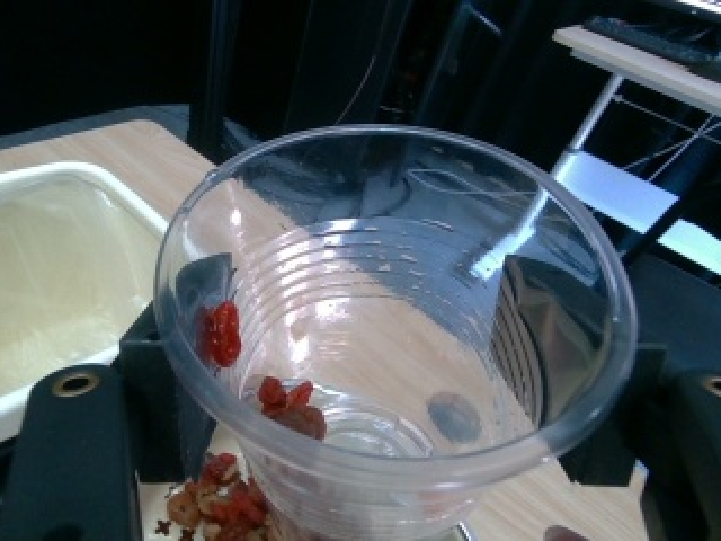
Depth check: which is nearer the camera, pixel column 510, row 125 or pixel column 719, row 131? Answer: pixel column 719, row 131
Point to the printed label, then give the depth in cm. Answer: no printed label visible
